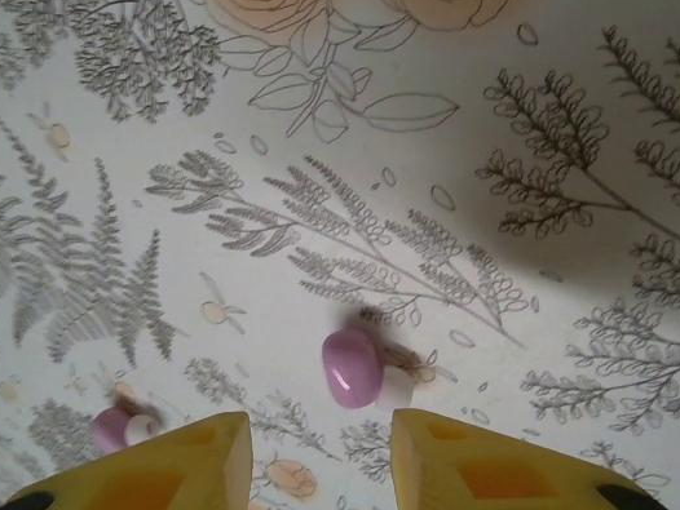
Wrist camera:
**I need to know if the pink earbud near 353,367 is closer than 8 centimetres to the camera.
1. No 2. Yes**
1

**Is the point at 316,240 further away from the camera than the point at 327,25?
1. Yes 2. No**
1

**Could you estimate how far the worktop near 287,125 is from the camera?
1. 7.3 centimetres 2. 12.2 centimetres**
2

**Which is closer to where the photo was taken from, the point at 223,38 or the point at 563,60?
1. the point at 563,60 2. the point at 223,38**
1

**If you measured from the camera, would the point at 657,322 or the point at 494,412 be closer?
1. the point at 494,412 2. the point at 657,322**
2

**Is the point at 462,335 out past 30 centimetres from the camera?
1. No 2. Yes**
1

